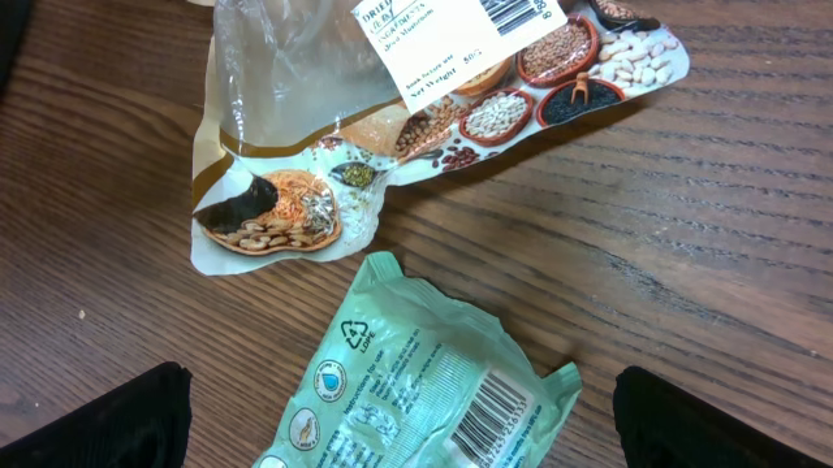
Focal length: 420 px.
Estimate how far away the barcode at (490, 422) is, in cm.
10.9
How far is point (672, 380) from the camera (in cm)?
12.6
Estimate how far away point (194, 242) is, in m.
0.115
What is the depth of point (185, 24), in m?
0.195
